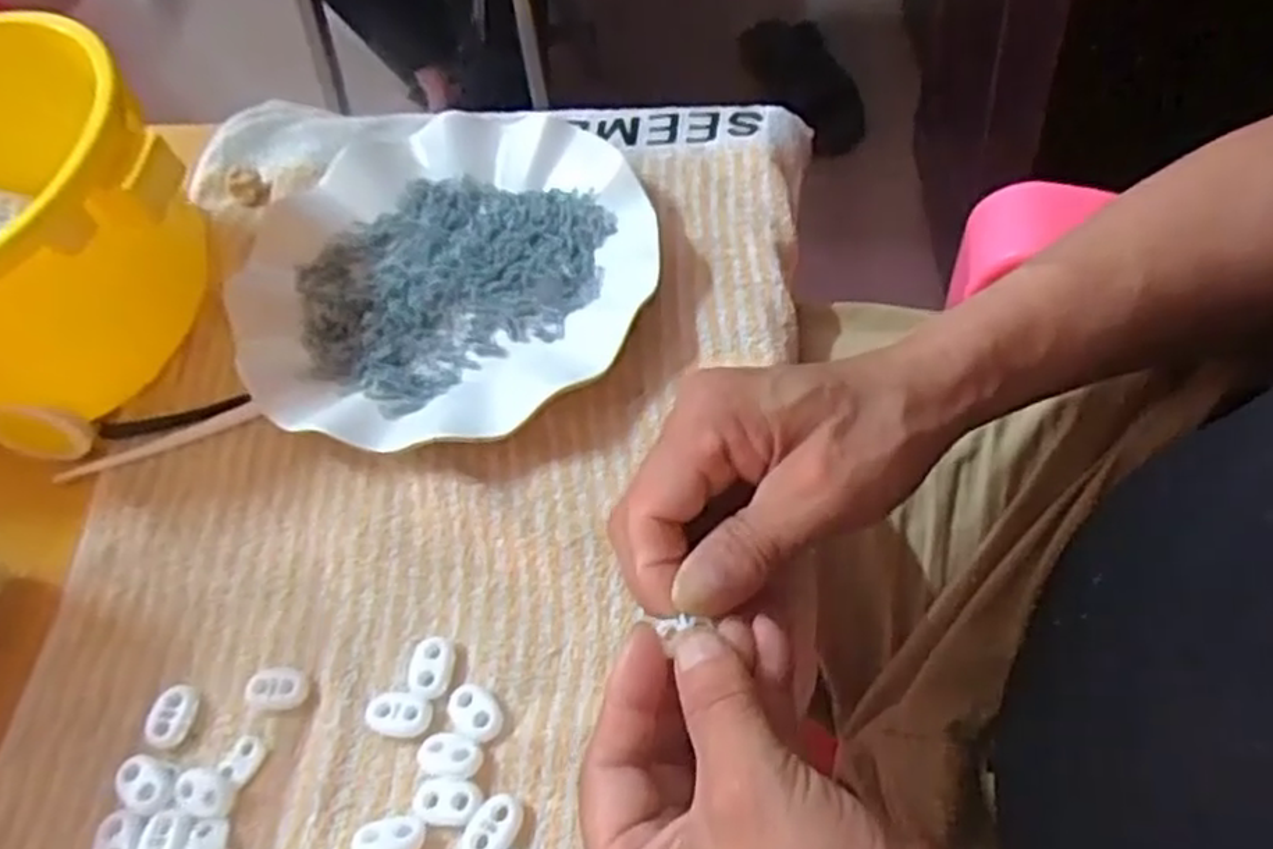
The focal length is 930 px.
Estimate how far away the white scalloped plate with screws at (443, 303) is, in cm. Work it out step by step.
Endpoints: (227, 284), (659, 281)
Physical span: about 19.3 cm
Span in pixels = sqrt((659 - 227)^2 + (284 - 281)^2) = 432 px
Depth = focal length * physical span / span in pixels = 930 * 19.3 / 432 = 41.5 cm
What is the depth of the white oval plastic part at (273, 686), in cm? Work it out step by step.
Endpoints: (244, 690), (310, 690)
Physical span: about 2.4 cm
Span in pixels = 310 - 244 = 66 px
Depth = focal length * physical span / span in pixels = 930 * 2.4 / 66 = 33.8 cm
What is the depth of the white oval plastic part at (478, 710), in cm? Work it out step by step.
Endpoints: (477, 684), (477, 742)
Physical span: about 2.0 cm
Span in pixels = 742 - 684 = 58 px
Depth = focal length * physical span / span in pixels = 930 * 2.0 / 58 = 32.1 cm
